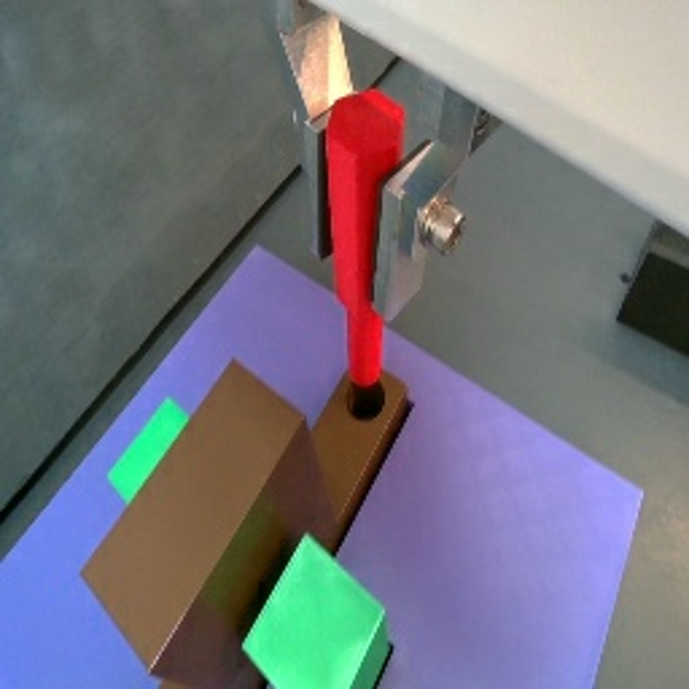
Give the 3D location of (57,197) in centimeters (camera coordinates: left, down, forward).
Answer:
(19.2, -7.7, 28.7)

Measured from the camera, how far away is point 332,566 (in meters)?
0.126

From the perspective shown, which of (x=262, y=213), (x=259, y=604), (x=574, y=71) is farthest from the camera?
(x=262, y=213)

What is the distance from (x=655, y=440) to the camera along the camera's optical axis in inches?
9.43

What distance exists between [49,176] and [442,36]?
306 millimetres

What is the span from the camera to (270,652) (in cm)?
11.7

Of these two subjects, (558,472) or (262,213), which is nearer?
(558,472)

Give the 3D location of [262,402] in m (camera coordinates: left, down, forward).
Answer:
(0.022, 0.012, 0.125)

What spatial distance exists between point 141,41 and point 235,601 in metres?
0.328

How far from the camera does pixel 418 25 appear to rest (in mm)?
76

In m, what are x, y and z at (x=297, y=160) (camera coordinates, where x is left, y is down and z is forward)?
(0.036, -0.129, 0.387)

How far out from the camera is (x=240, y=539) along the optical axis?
4.41 inches

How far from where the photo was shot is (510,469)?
0.616 ft

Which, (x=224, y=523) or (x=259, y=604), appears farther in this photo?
(x=259, y=604)

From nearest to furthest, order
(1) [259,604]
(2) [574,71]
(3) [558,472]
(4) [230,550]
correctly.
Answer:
(2) [574,71]
(4) [230,550]
(1) [259,604]
(3) [558,472]

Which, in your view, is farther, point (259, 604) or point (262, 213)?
point (262, 213)

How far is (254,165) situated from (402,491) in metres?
0.262

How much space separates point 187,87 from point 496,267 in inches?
10.45

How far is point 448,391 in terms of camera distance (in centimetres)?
20.9

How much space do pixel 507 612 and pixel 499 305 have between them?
17.4 centimetres

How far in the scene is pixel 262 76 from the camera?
37.1 centimetres

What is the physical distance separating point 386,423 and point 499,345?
12.5 centimetres

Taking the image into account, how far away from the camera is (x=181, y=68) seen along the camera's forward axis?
0.335m
